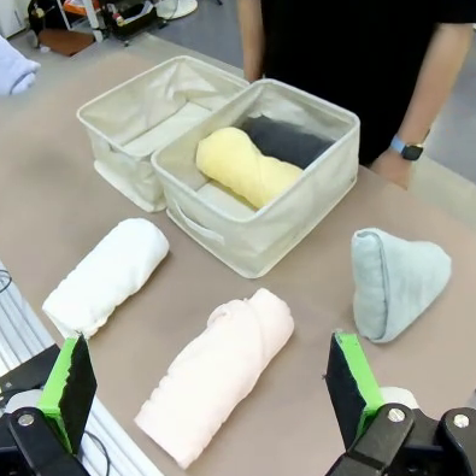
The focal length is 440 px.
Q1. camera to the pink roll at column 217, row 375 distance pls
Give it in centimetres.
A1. Approx. 50 centimetres.

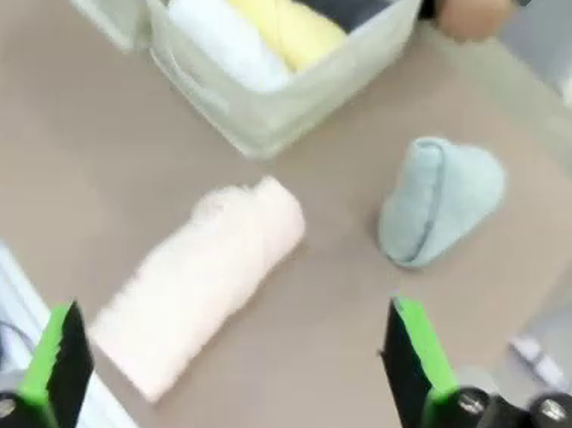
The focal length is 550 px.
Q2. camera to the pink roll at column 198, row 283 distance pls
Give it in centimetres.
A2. Approx. 50 centimetres.

